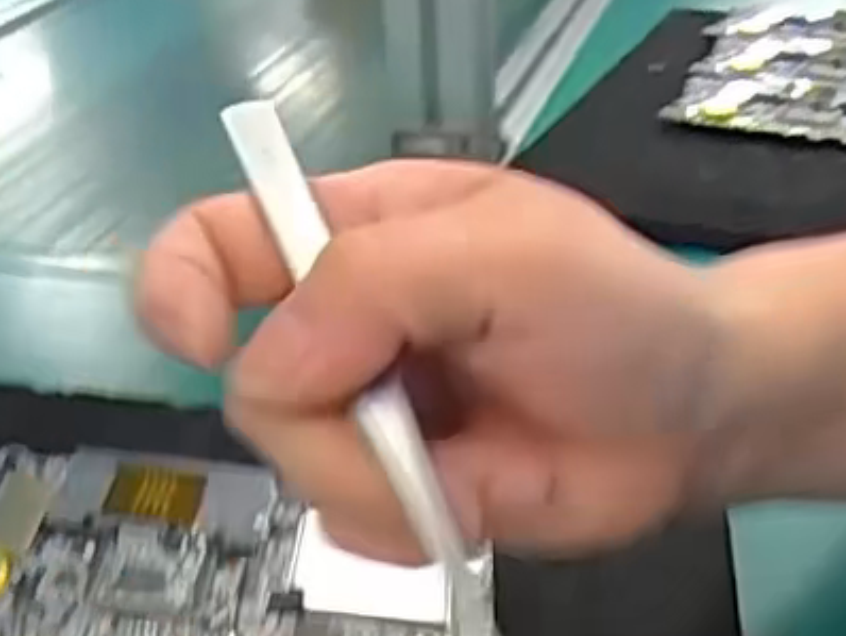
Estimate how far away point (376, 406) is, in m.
0.22
